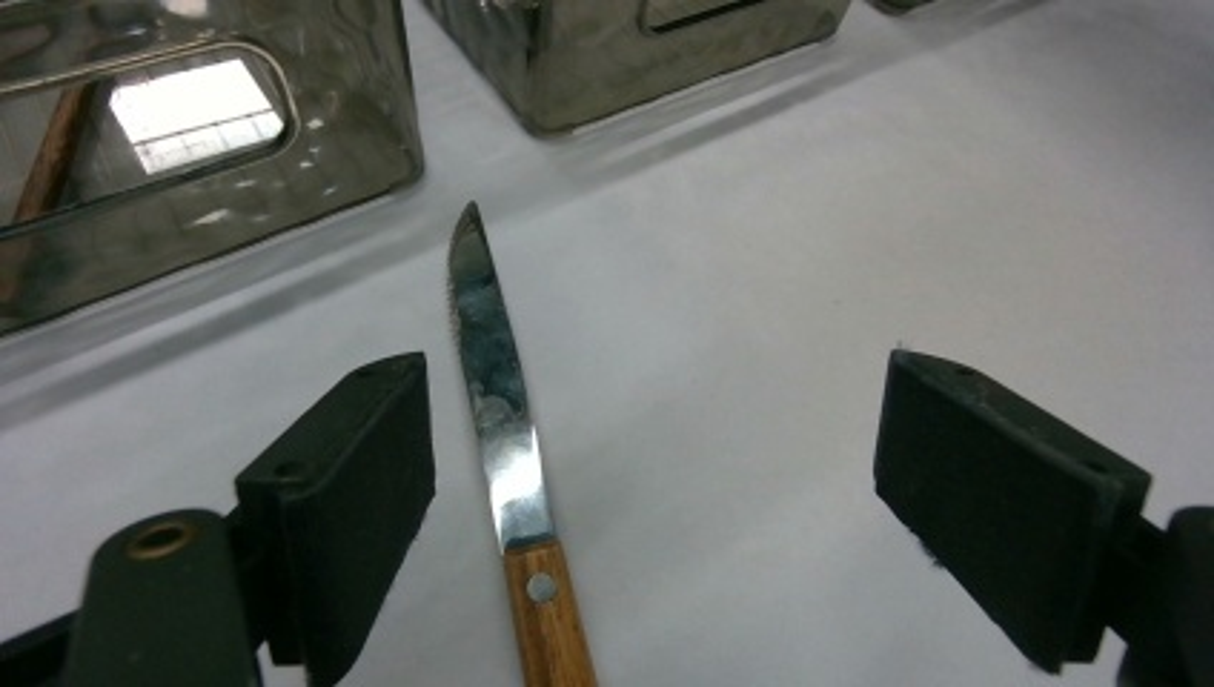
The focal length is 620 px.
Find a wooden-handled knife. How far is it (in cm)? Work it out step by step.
Pixel: (502, 430)
Endpoints: (481, 456), (539, 443)
Size in pixels = sqrt((539 - 481)^2 + (456 - 443)^2) = 59 px
Real size: about 1.5 cm
Depth = focal length * real size / size in pixels = 620 * 1.5 / 59 = 15.8 cm
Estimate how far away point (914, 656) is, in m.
0.14
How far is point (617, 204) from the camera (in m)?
0.20
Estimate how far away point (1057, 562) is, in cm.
6.7
